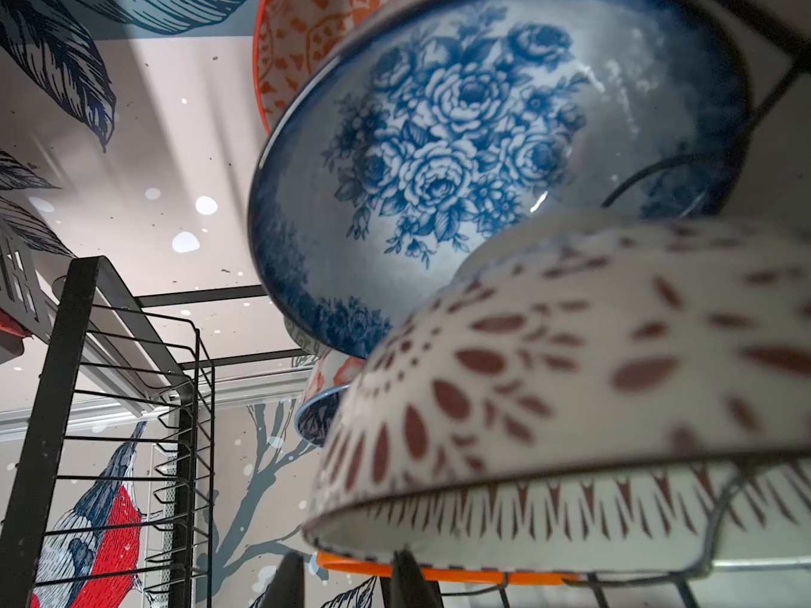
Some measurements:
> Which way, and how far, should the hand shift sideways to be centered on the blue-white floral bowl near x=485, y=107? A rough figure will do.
Right: 4 cm.
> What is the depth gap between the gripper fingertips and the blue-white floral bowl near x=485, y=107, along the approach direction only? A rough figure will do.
8 cm.
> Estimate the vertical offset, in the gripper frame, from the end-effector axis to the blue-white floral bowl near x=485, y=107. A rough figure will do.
Up: 9 cm.
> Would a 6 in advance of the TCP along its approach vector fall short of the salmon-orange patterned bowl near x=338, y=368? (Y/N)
N.
